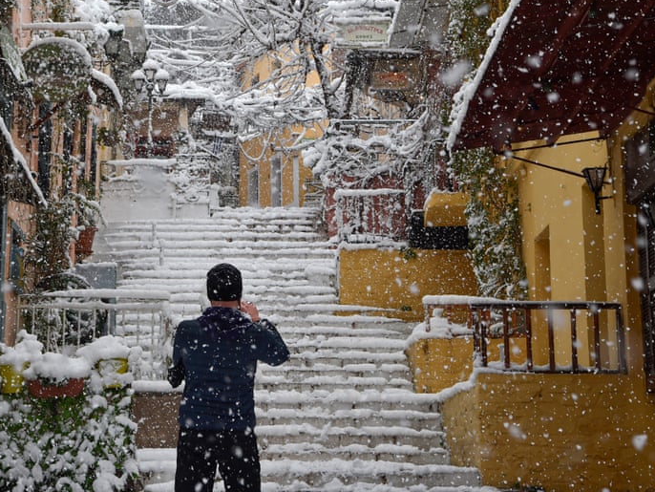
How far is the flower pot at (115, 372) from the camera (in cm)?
896.9
